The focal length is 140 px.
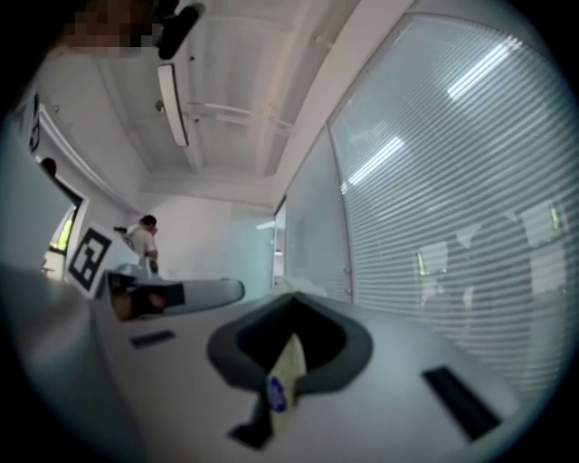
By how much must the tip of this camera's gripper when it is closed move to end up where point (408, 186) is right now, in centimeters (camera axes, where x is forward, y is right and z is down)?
(28.8, 42.9, -20.0)

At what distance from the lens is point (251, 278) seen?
215.2 centimetres

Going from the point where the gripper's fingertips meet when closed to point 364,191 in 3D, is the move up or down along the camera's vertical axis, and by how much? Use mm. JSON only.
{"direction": "up", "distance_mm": 229}

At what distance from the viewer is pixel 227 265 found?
82.37 inches

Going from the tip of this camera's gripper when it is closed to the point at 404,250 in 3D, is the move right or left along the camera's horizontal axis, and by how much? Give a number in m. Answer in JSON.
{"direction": "right", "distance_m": 0.400}

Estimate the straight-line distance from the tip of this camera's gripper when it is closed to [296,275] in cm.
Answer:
123.5

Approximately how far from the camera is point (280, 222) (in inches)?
113.09

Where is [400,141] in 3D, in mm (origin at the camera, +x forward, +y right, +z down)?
(413, 442, -351)

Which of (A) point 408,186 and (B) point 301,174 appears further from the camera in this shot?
(B) point 301,174

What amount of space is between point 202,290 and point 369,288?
24.23 inches

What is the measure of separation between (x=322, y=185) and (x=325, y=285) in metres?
0.715

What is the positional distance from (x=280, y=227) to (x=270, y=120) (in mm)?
2111

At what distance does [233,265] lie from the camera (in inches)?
83.71

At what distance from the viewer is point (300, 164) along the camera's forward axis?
1.516 meters

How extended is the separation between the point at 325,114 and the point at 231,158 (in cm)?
239.2

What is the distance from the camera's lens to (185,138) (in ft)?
4.710

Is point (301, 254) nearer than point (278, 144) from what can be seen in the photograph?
Yes

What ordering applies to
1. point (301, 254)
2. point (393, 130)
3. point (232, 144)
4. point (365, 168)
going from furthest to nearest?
point (232, 144) → point (301, 254) → point (365, 168) → point (393, 130)

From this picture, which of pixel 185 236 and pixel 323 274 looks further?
pixel 185 236

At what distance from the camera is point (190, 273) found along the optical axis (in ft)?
6.080

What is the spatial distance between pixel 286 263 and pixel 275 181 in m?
2.069

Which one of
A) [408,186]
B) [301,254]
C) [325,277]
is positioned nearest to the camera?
[408,186]

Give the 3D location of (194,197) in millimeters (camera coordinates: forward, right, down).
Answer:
(2327, -1921, -585)

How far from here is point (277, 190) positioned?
8.972 ft

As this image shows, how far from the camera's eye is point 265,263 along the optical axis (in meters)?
2.325

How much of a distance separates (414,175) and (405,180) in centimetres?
3.9

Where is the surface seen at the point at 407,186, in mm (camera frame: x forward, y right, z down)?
(398, 421, -148)
